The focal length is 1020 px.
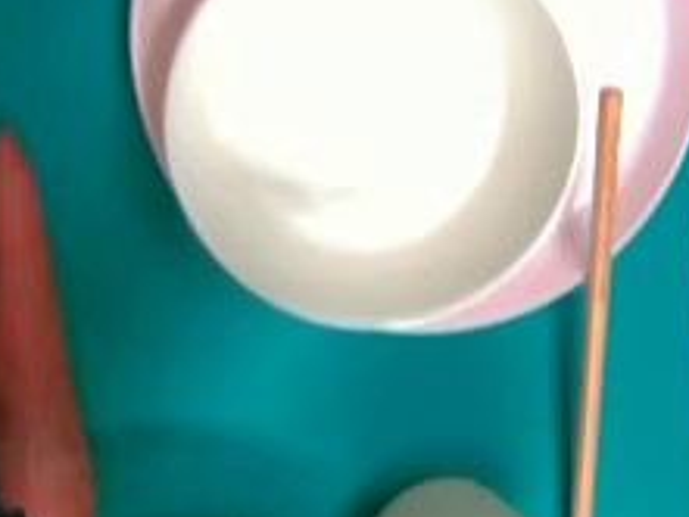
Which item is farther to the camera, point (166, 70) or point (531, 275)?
point (531, 275)

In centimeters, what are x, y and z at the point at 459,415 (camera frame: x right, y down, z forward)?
(4.3, 5.7, 37.2)

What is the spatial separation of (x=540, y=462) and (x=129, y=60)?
205mm

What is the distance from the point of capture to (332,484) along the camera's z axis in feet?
1.217

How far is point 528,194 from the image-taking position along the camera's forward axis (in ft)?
1.044

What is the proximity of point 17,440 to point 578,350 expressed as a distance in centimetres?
18.9

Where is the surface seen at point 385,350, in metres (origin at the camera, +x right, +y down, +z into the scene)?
(0.016, 0.032, 0.361)

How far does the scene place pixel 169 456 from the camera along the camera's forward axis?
14.14 inches

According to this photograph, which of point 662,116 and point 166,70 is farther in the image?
point 662,116

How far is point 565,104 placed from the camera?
0.988ft

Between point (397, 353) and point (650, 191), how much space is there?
4.15 inches

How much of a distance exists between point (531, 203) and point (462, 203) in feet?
0.121

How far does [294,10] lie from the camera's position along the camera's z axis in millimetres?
324

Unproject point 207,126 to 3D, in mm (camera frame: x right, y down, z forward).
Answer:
(-41, -41, 326)

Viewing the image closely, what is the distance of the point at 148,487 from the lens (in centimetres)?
36.0

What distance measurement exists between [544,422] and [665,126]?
0.120 m

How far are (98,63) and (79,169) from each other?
3.3 cm

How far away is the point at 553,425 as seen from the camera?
1.242 ft

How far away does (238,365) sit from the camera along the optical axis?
0.355 m

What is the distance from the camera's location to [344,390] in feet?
1.189
